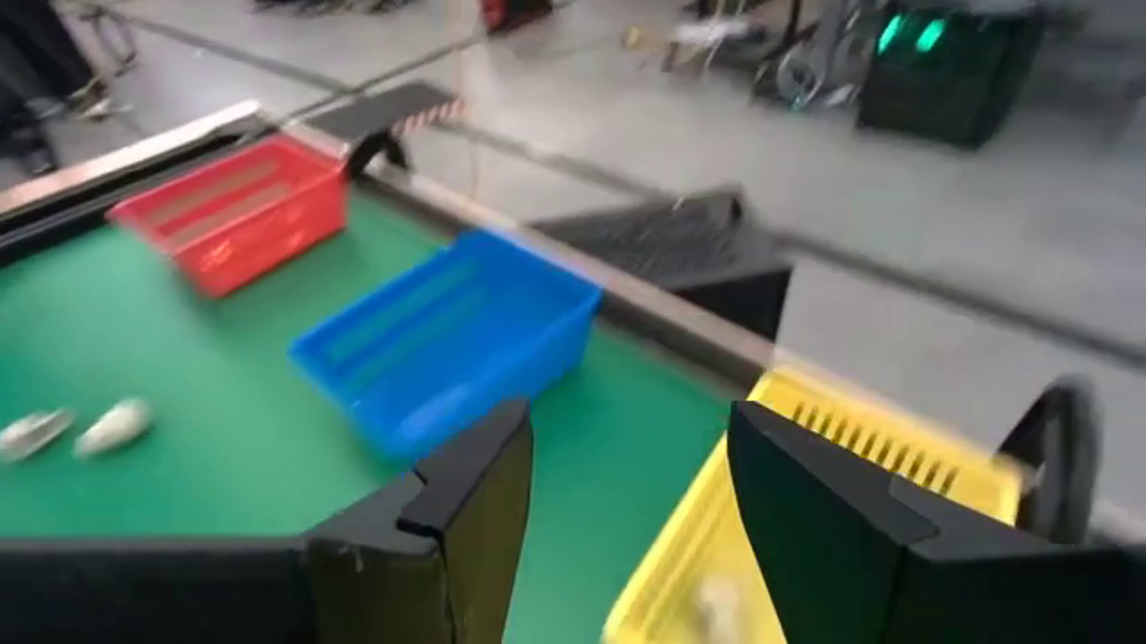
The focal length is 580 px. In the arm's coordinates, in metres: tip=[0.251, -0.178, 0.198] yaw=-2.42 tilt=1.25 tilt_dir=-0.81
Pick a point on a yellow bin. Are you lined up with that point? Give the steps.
Yellow bin: pixel (699, 553)
Spot straight below the gripper: below the image
Offset right in the image: about 0.024 m
Offset up in the image: about 0.064 m
Image right, in the arm's axes = (cos(yaw), sin(yaw)) = (cos(-2.42), sin(-2.42)) = (-0.751, -0.661)
Image up, in the arm's axes = (-sin(yaw), cos(yaw)) = (0.661, -0.751)
Move = offset right * image right + offset up * image up = 0.024 * (-0.751, -0.661) + 0.064 * (0.661, -0.751) = (0.024, -0.064) m
Goal = tip + move = (0.251, -0.178) + (0.024, -0.064) = (0.275, -0.242) m
Distance to move = sqrt(0.024^2 + (-0.064)^2) = 0.068 m
Lined up (within 0.02 m)? 0.068 >= 0.02, so no
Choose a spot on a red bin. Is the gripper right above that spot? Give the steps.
Red bin: pixel (221, 235)
Spot straight below the gripper: below the image
Offset right in the image: about -0.293 m
Offset up in the image: about 0.301 m
Image right, in the arm's axes = (cos(yaw), sin(yaw)) = (cos(-2.42), sin(-2.42)) = (-0.751, -0.661)
Image up, in the arm's axes = (-sin(yaw), cos(yaw)) = (0.661, -0.751)
Move = offset right * image right + offset up * image up = -0.293 * (-0.751, -0.661) + 0.301 * (0.661, -0.751) = (0.419, -0.032) m
Goal = tip + move = (0.251, -0.178) + (0.419, -0.032) = (0.670, -0.210) m
Distance to move = sqrt(0.419^2 + (-0.032)^2) = 0.420 m
Lined up (within 0.02 m)? 0.420 >= 0.02, so no
